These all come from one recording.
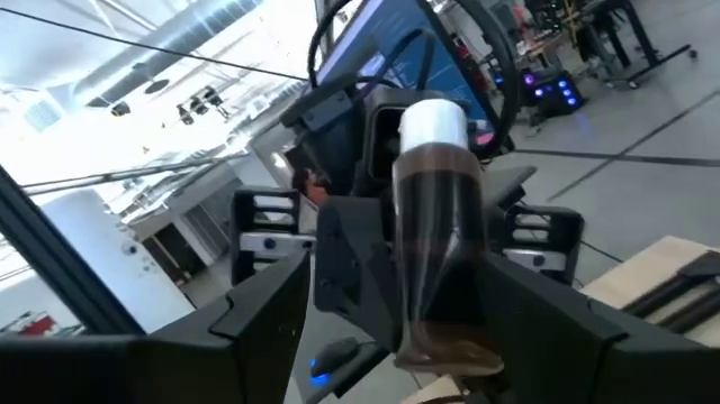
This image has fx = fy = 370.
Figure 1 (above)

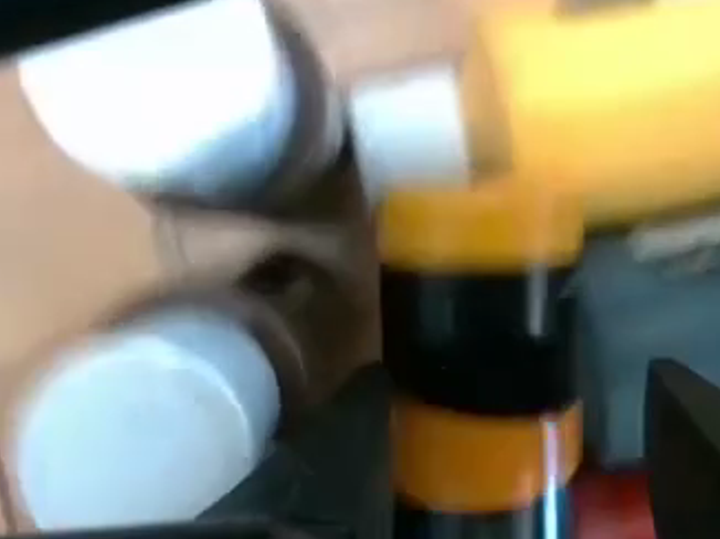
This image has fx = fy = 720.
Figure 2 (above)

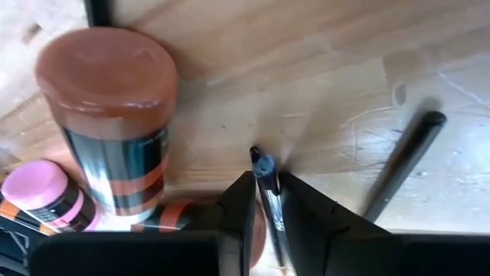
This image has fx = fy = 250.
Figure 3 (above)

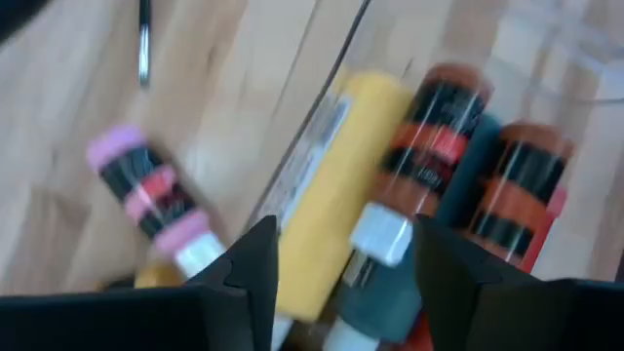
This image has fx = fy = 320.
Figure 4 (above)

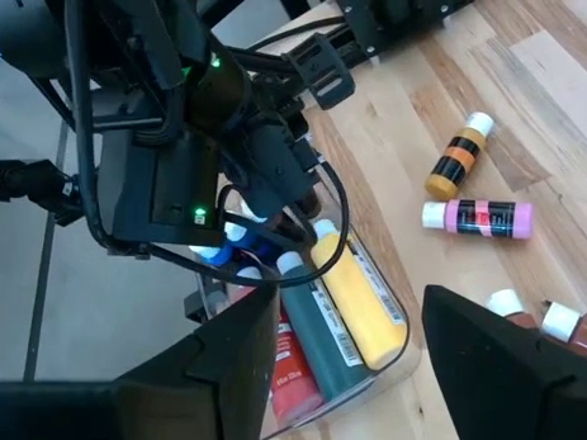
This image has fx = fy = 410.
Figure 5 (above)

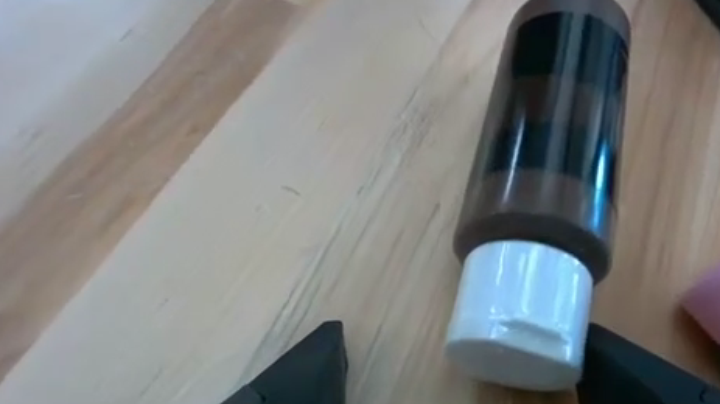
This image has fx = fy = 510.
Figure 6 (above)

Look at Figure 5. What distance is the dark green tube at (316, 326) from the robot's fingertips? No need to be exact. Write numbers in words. Twenty-nine centimetres
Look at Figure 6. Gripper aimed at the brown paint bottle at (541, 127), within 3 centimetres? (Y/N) N
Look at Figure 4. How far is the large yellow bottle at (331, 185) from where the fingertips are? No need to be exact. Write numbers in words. Six centimetres
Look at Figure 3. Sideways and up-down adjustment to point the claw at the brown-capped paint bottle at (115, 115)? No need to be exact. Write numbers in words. Four centimetres to the left, four centimetres up
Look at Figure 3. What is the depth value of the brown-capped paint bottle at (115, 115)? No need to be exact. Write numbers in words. Six centimetres
